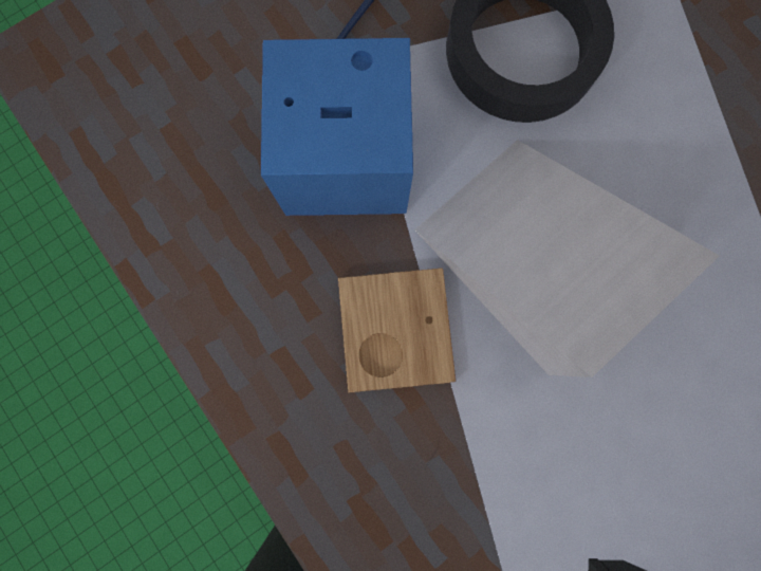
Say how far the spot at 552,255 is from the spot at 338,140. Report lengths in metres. 0.134
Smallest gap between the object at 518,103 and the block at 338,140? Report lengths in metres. 0.038
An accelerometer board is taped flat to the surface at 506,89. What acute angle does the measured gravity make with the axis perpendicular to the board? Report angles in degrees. 0
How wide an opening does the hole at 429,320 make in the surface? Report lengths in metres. 0.005
